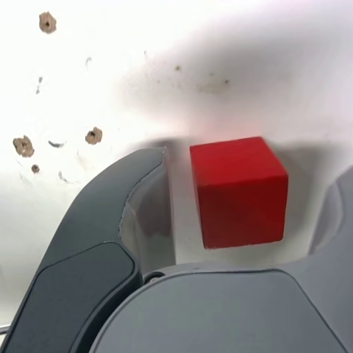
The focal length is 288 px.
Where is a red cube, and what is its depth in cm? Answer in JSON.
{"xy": [240, 193], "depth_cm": 12.5}
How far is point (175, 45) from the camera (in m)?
0.130
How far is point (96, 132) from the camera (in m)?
0.152
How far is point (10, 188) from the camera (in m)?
0.170
